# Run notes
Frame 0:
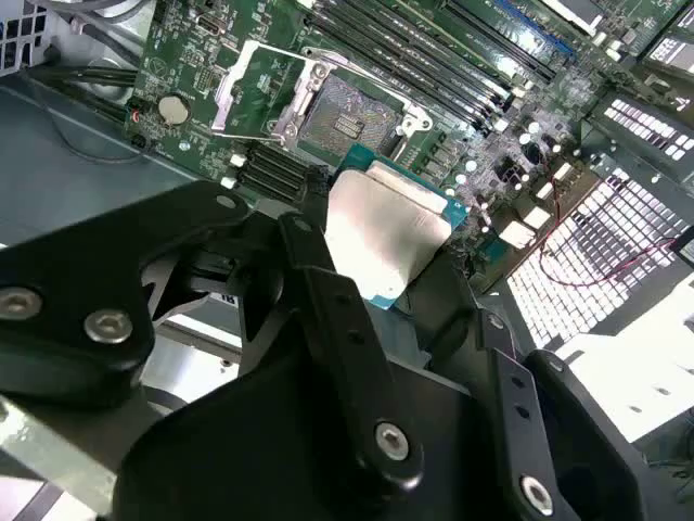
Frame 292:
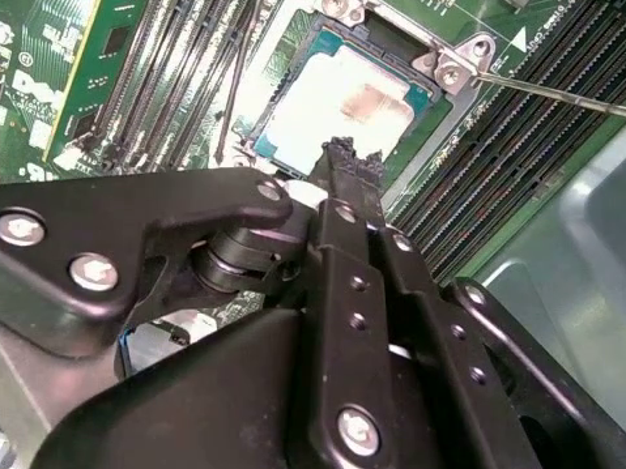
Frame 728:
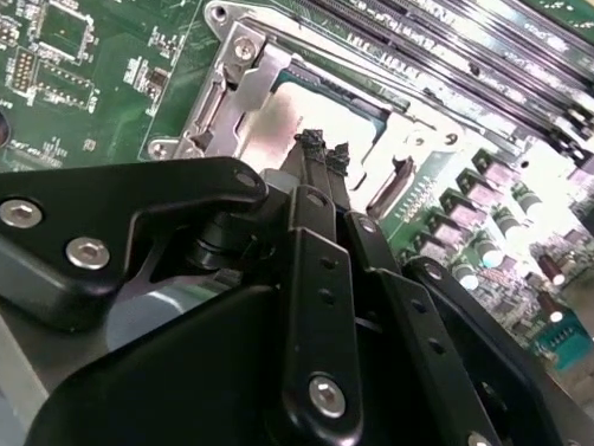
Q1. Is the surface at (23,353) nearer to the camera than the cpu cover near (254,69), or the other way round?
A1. the surface at (23,353)

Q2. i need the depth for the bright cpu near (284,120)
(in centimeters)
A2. 16.3 centimetres

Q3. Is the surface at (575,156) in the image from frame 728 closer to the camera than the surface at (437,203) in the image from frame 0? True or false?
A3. false

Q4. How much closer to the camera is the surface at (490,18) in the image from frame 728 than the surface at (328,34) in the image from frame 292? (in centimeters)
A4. 2.3 centimetres

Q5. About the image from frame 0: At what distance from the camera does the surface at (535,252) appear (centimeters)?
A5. 32.4 centimetres

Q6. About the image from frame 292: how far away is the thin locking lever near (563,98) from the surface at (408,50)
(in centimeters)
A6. 5.7 centimetres

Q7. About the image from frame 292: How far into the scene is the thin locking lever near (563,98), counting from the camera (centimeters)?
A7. 18.0 centimetres

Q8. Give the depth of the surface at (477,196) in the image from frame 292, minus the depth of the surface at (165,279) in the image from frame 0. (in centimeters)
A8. 11.8 centimetres

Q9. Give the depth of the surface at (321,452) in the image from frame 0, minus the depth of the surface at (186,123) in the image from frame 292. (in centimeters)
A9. -13.1 centimetres

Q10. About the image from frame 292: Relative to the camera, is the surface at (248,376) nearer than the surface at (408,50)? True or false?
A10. true

